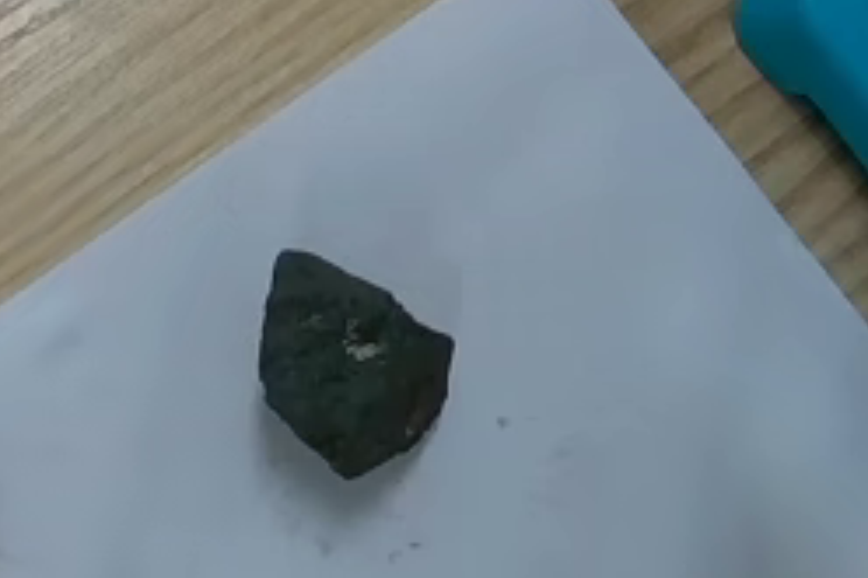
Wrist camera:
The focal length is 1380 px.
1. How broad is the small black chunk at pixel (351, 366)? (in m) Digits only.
0.026
